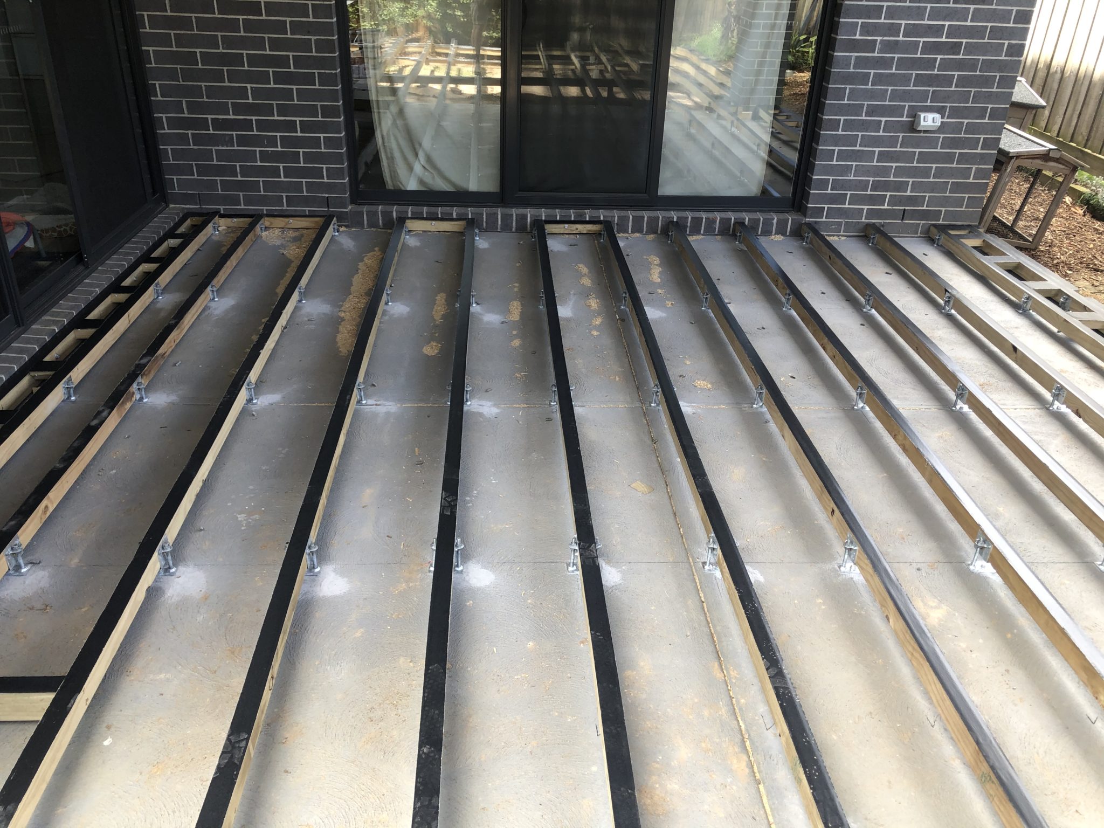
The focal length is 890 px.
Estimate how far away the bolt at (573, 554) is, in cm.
252.0
